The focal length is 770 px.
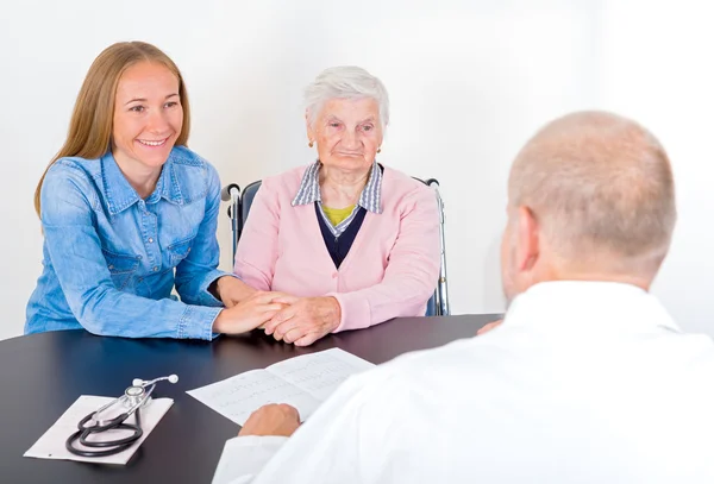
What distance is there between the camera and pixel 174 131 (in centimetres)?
208

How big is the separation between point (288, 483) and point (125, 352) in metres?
0.86

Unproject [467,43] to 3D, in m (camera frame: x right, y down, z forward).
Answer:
(0.46, -0.83, 3.22)

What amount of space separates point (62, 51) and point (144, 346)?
1.96m

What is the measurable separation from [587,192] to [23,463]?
950mm

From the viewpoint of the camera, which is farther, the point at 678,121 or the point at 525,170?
the point at 678,121

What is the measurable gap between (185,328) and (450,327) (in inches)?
24.4

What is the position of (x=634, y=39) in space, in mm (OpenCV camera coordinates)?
(1145, -833, 3170)

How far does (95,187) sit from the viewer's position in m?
1.93

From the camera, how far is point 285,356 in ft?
5.49

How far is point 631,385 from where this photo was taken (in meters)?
0.79

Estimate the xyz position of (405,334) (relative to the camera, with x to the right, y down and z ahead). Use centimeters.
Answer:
(11, 22, 180)

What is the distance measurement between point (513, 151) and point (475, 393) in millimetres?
2662

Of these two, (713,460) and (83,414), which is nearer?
(713,460)

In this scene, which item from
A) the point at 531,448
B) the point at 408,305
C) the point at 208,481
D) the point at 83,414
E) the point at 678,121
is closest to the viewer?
the point at 531,448

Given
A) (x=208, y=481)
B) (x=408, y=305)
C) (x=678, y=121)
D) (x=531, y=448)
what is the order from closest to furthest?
(x=531, y=448) < (x=208, y=481) < (x=408, y=305) < (x=678, y=121)

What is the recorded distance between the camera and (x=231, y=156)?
11.0 feet

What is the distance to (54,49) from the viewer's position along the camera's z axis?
10.5ft

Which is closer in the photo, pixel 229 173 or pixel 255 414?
pixel 255 414

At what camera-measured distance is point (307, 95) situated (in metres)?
2.36

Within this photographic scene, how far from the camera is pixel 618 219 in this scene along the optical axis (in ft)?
2.76

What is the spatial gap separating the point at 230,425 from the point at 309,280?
0.94 m

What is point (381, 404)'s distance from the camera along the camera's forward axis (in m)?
0.83
